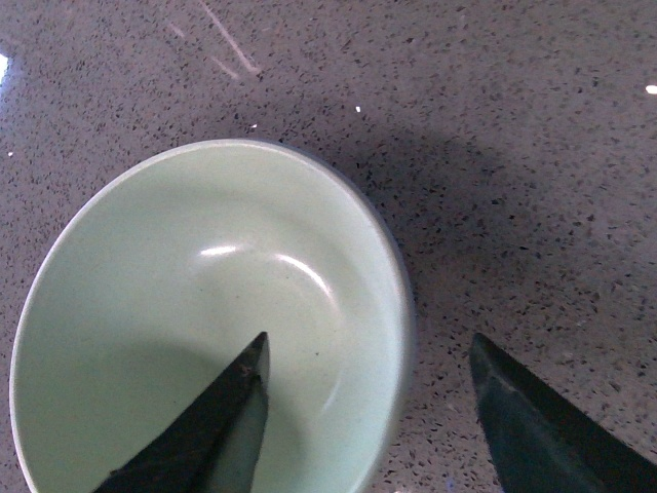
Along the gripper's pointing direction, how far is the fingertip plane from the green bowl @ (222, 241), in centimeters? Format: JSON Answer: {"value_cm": 9.3}
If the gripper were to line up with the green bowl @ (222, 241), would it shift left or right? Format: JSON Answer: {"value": "left"}
